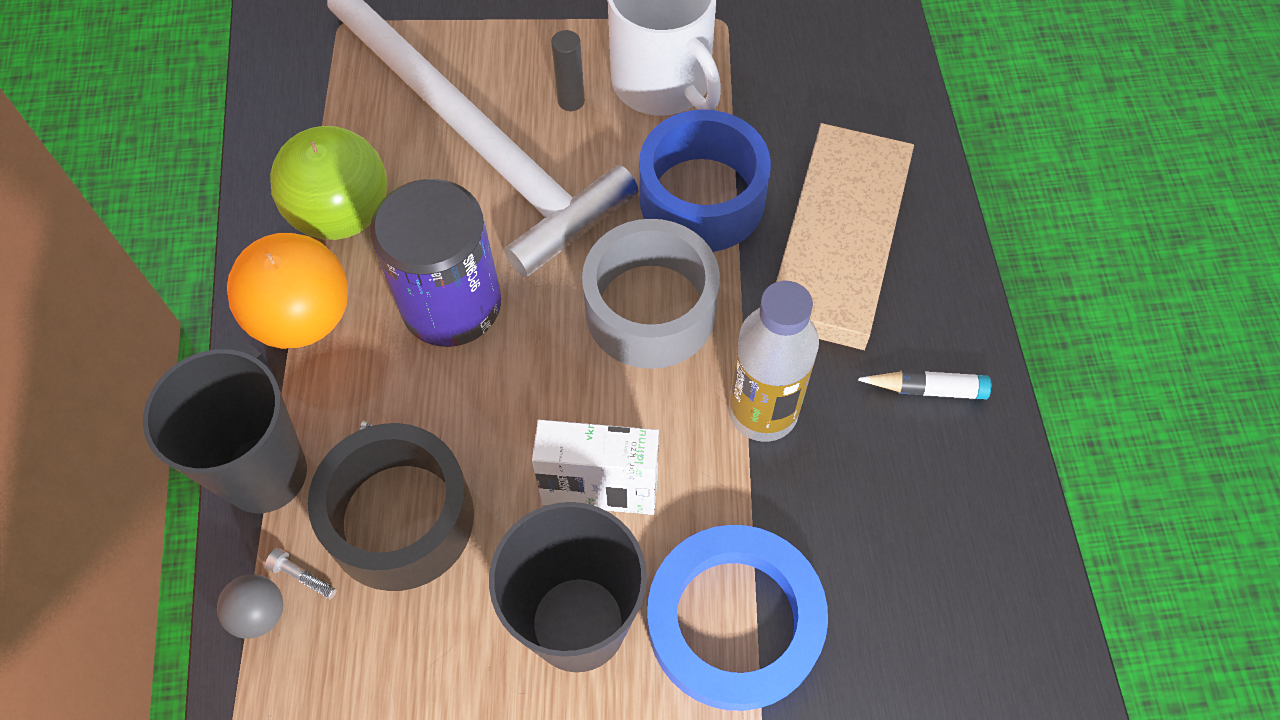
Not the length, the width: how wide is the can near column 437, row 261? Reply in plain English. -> It measures about 7.0 cm.
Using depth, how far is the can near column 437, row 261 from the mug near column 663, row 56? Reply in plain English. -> About 25.4 cm, straight-line.
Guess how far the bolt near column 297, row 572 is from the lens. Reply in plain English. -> 74.3 cm.
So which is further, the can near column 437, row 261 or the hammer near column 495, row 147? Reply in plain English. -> The hammer lies farther out.
